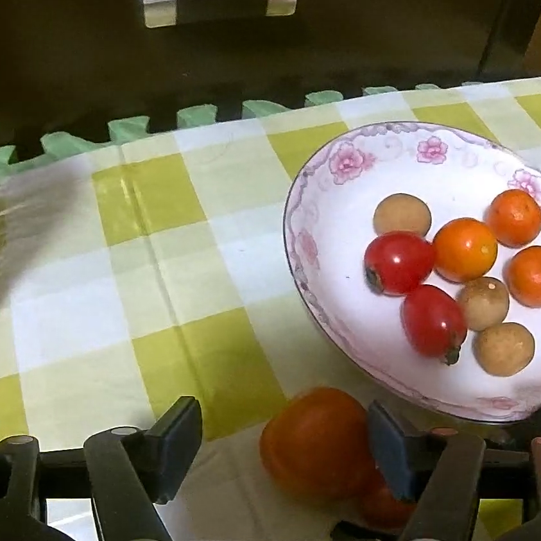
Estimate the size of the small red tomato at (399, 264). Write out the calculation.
Actual size ≈ 3.0 cm
Edges: (399, 231), (399, 295)
Size in the image = 295 - 231 = 64 px
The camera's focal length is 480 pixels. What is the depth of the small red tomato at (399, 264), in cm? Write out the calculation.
Depth = focal length · actual size / size in the image = 480 · 3.0 / 64 = 22.5 cm
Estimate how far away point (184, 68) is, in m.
0.278
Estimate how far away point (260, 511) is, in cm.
17.6
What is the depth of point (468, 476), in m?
0.083
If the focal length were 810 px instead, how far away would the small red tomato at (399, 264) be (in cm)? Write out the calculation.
Depth = focal length · actual size / size in the image = 810 · 3.0 / 64 = 38.0 cm
